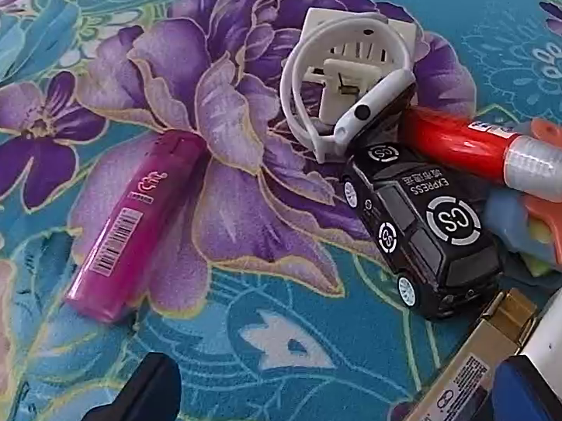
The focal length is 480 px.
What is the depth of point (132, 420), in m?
0.08
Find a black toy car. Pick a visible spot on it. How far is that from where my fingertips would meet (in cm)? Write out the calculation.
Where the fingertips would meet: at (332, 352), depth: about 13.1 cm
Black toy car: at (421, 229), depth: about 14.4 cm
Ahead = object depth - fingertip depth = 14.4 - 13.1 = 1.3 cm
Right of the fingertips: about 2.7 cm
Down from the fingertips: about -3.4 cm
Straight-line distance = sqrt(ahead^2 + right^2 + down^2) = sqrt(1.3^2 + 2.7^2 + (-3.4)^2) = 4.5 cm
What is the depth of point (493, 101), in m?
0.22
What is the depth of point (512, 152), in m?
0.15
